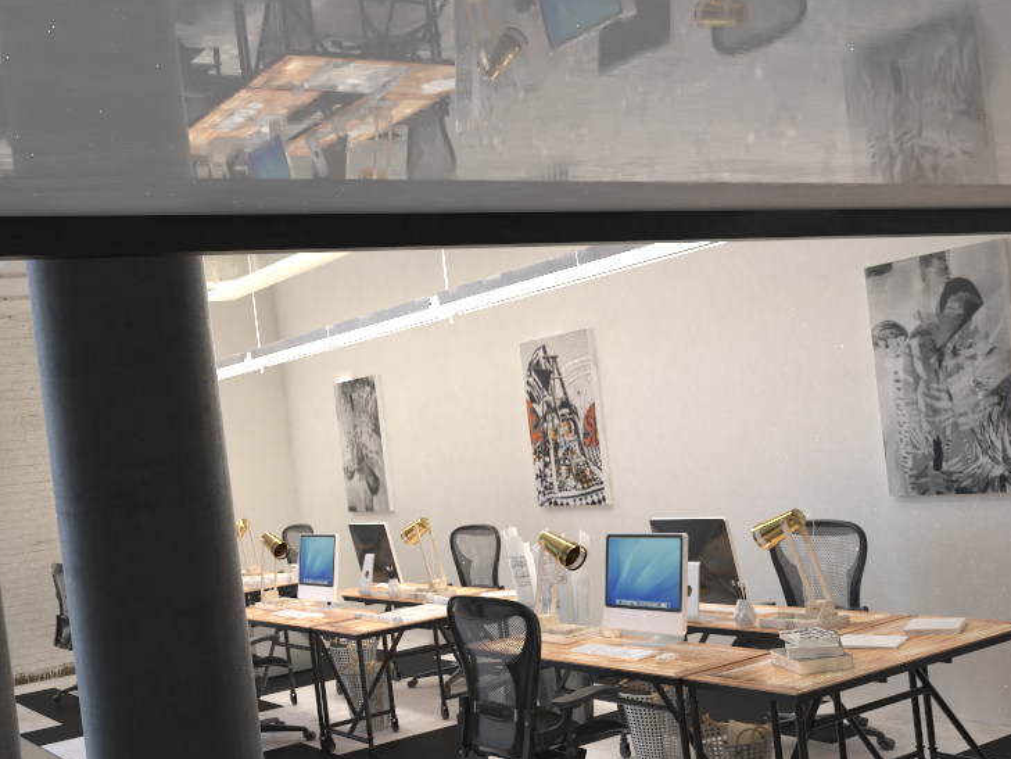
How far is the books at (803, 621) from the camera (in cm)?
532.8
